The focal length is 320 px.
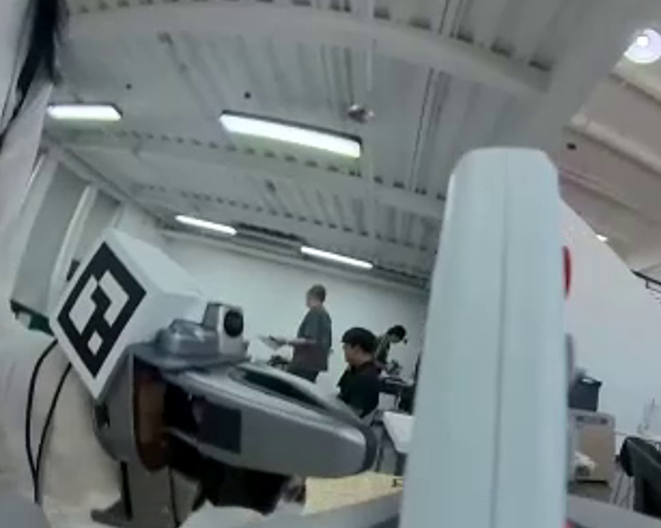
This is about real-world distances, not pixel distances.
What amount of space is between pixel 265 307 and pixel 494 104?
4102 mm

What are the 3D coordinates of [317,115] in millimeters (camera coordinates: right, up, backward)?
(-157, 1184, -2718)

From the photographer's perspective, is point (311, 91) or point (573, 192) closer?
point (311, 91)

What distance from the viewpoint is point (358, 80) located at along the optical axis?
87.27 inches

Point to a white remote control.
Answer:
[476, 397]

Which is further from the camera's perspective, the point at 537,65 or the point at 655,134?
the point at 655,134

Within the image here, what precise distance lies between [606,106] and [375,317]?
4794 mm

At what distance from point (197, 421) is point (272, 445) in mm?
43

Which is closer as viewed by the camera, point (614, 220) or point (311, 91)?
point (311, 91)

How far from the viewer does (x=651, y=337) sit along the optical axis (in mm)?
2547

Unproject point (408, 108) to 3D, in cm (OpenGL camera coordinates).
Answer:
(47.8, 112.5, -227.9)

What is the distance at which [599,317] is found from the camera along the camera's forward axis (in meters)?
2.64

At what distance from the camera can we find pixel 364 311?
493.4cm

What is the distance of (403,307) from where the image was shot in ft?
16.06

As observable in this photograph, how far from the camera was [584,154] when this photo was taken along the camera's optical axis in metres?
4.13

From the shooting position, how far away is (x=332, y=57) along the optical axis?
2.10 metres

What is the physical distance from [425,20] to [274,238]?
3984 mm

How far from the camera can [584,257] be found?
284.5 centimetres
